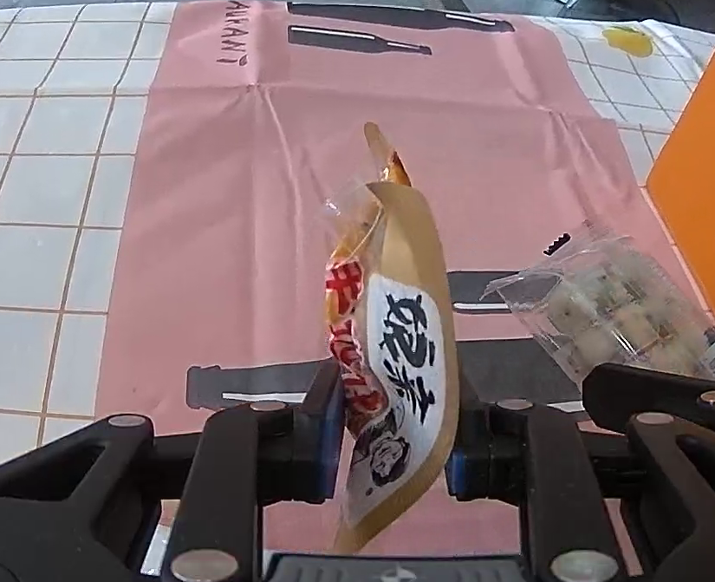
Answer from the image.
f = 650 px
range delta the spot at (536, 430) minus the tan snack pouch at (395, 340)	-3.4 cm.
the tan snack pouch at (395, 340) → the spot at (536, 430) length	4.1 cm.
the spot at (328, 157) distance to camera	33.7 cm.
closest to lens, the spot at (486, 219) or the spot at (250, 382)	The spot at (250, 382).
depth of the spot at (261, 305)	27.3 cm.
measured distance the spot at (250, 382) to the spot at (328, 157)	14.0 cm.
